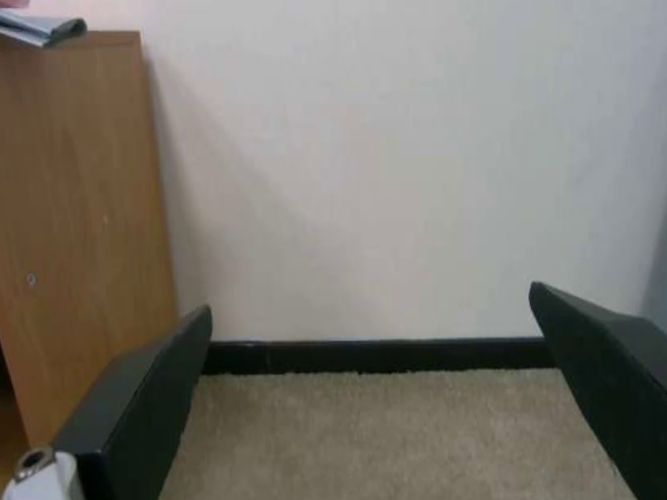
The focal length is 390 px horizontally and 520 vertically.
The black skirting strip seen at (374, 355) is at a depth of 28.5 inches.
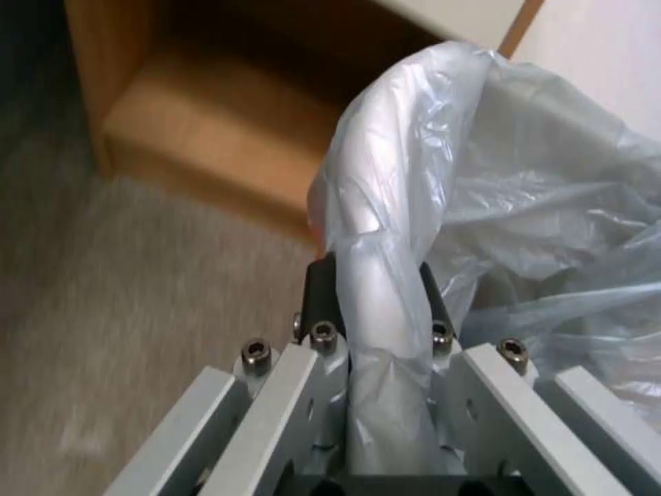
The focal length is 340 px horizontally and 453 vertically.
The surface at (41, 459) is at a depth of 11.8 inches.
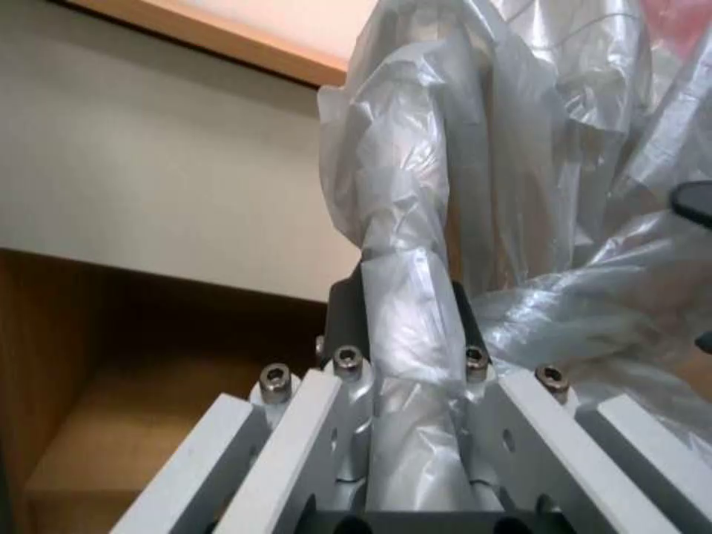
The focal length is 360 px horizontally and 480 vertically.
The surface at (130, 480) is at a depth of 16.1 inches.
